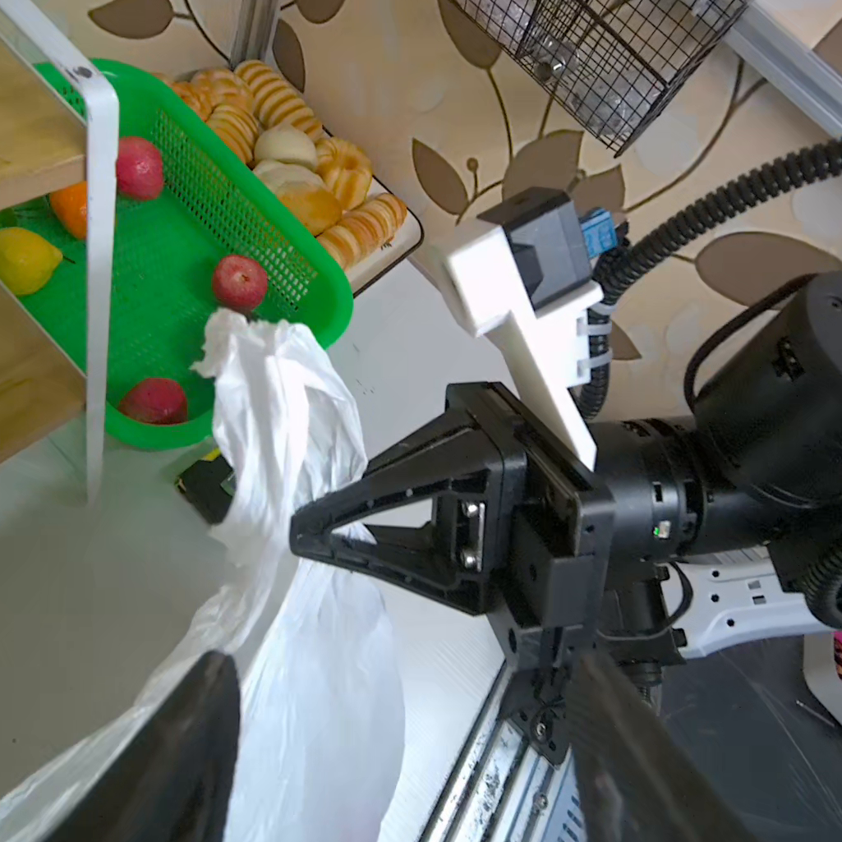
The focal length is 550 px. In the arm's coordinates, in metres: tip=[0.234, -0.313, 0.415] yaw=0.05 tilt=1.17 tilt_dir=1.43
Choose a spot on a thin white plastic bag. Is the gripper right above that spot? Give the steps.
Thin white plastic bag: at (301, 397)
Spot straight below the gripper: (165, 796)
Error right in the image ≈ -0.010 m (measured parallel to the ground, though from here the point appears right of the landing spot)
Error up in the image ≈ 0.097 m
Image right, in the arm's axes = (cos(yaw), sin(yaw)) = (cos(0.05), sin(0.05)) = (0.999, 0.050)
Image up, in the arm's axes = (-sin(yaw), cos(yaw)) = (-0.050, 0.999)
Move = error right × image right + error up × image up = -0.010 × (0.999, 0.050) + 0.097 × (-0.050, 0.999) = (-0.015, 0.096) m
New position = tip + move = (0.234, -0.313) + (-0.015, 0.096) = (0.219, -0.217) m
Length of the move = √((-0.015)² + 0.096²) = 0.097 m
Lined up (within 0.02 m)? 0.097 ≥ 0.02, so no
